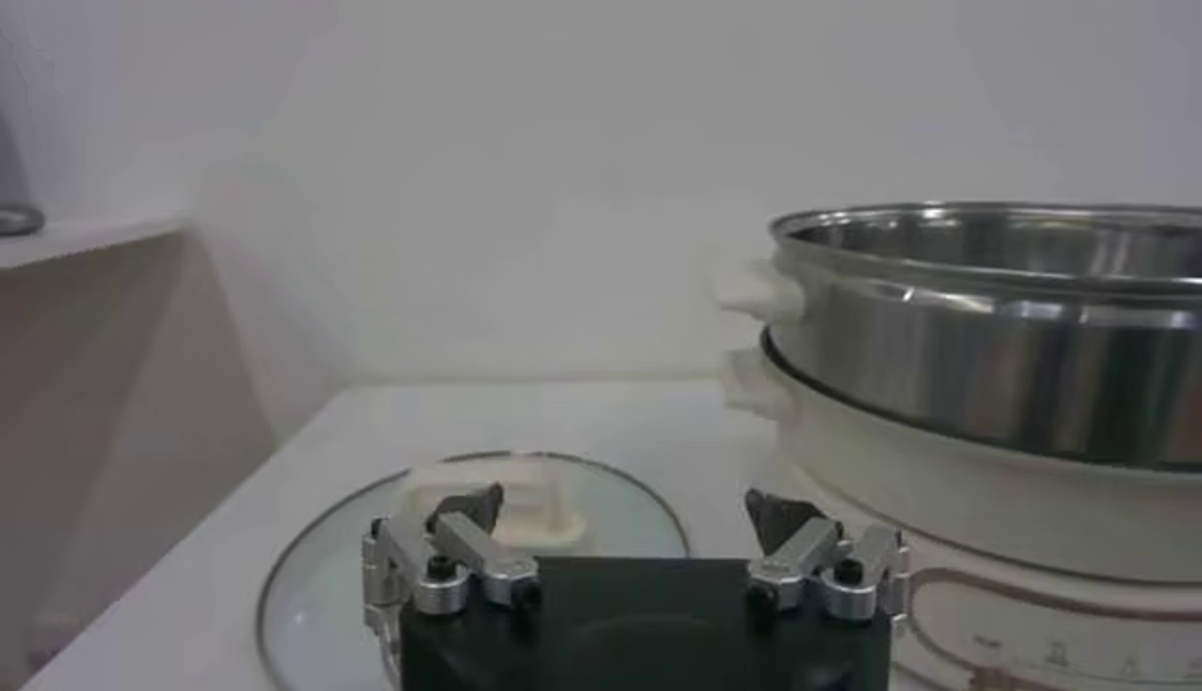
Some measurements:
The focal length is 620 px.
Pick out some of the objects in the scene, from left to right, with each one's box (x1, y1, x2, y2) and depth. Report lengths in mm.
- glass pot lid: [255, 451, 691, 691], 387 mm
- white electric cooker: [716, 203, 1202, 691], 254 mm
- stainless steel steamer pot: [764, 203, 1202, 471], 241 mm

